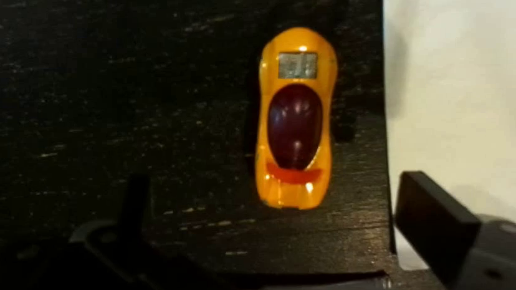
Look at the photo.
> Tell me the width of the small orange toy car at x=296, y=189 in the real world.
Around 0.028 m, I'd say.
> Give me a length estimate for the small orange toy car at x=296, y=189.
I'd say 0.071 m.
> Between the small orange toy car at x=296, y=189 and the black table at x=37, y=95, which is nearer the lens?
The small orange toy car is in front.
